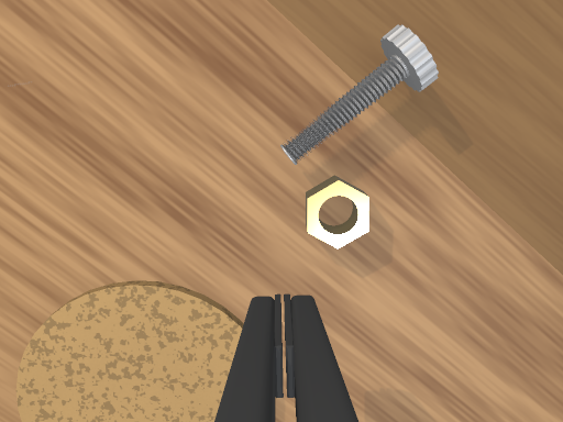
[request] need to line up on the coaster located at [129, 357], how much each way
Answer in m. Answer in JSON. Use signs: + is left and down.
[reply] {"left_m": 0.054, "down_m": 0.032}
[request] is the nut on the gripper's right side
Answer in JSON.
[reply] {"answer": true}
[request] Q: in the end effector's frame, how should the end effector translate to align with the bolt (m)? Answer in JSON. Count left and down as positive.
[reply] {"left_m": -0.033, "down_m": -0.065}
